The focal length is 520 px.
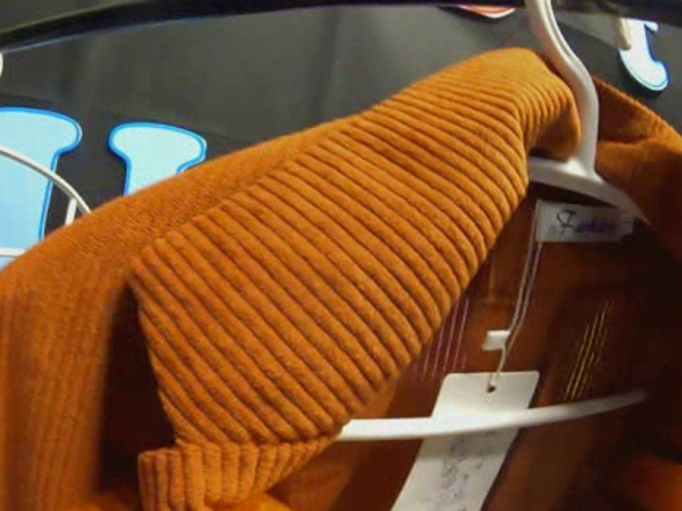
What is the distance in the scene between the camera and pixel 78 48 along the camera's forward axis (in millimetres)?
567

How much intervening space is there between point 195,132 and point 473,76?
55.0 cm

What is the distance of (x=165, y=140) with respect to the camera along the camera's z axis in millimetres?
601

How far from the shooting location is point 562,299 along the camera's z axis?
0.18 metres

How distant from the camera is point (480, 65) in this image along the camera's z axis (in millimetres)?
133

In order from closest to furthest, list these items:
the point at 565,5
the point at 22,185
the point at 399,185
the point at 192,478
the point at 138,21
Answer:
the point at 192,478 → the point at 399,185 → the point at 565,5 → the point at 138,21 → the point at 22,185

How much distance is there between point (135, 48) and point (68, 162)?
20.2 centimetres

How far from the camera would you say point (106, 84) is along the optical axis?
0.58m

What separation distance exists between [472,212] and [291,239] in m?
0.04

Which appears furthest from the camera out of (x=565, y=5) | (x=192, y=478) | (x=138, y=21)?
(x=138, y=21)

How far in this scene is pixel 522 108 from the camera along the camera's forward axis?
0.12 metres

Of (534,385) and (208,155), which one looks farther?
(208,155)

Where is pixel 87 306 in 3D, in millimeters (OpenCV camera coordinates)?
(-55, 14, 102)

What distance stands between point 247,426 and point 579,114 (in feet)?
0.48

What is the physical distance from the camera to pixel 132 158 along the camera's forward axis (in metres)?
0.59

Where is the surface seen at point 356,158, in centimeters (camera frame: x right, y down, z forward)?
(0.4, -2.4, 11.3)

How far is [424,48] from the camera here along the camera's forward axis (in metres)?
0.70

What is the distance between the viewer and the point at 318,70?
2.154 feet

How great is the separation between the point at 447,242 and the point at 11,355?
0.10 meters

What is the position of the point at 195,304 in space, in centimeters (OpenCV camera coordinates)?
(-2.8, 1.1, 9.4)

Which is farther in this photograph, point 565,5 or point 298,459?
point 565,5

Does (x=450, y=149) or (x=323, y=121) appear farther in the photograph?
(x=323, y=121)

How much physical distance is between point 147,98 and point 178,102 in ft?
0.13
